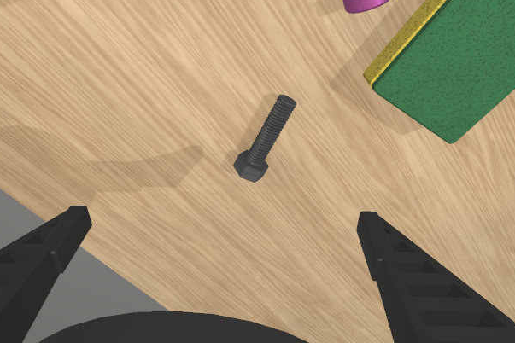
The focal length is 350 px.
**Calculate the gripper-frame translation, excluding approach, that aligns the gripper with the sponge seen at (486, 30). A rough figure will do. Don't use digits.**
twelve centimetres right, five centimetres up

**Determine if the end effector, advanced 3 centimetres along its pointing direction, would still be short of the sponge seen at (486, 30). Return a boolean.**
true

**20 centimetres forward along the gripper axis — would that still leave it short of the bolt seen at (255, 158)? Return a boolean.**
false

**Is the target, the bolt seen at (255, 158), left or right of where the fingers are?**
right

